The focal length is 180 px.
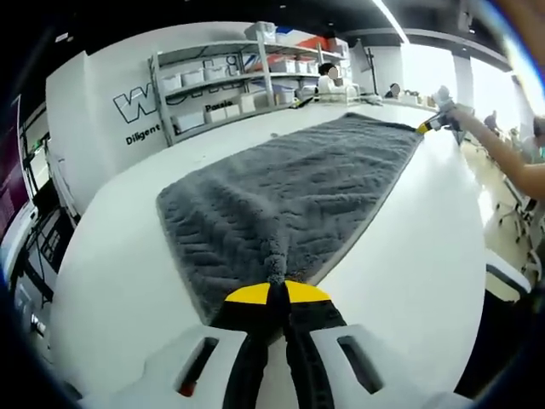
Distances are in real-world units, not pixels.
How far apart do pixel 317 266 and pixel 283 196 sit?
105 millimetres

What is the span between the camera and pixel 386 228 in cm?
14.9

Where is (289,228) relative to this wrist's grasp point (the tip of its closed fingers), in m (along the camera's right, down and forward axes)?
(0.015, -0.027, 0.045)

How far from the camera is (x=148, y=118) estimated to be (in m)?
1.817

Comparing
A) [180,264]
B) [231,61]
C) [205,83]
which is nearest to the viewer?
[180,264]

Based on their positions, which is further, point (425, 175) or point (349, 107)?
point (349, 107)

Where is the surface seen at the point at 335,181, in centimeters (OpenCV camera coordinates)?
(8.0, -2.9, 23.1)

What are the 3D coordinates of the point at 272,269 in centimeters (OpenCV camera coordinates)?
(-0.2, 5.0, 13.2)

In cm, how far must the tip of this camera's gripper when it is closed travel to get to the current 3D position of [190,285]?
7.5

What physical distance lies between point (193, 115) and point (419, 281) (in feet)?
8.428

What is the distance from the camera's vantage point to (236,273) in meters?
0.138

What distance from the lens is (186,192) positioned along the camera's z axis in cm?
27.2

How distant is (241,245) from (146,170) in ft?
1.989

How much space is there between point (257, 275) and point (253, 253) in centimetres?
2.4

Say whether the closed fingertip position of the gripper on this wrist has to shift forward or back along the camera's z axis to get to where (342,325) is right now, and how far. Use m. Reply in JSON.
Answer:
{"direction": "back", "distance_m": 0.059}

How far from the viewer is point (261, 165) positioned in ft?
1.025

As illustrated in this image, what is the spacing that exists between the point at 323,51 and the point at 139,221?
4353 millimetres

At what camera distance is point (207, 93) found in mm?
2272

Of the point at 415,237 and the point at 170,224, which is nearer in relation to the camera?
the point at 415,237

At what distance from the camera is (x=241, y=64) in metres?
2.373

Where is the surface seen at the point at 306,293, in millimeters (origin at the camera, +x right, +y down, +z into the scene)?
(17, 50, 91)

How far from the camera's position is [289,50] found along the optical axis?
8.329ft

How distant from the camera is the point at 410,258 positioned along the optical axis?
0.115 metres

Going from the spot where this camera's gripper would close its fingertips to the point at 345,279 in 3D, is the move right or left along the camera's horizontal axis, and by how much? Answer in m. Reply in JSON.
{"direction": "right", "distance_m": 0.054}

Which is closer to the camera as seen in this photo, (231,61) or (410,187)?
(410,187)

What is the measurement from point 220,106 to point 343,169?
289.1cm

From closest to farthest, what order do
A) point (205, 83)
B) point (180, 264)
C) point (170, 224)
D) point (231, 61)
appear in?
point (180, 264)
point (170, 224)
point (205, 83)
point (231, 61)
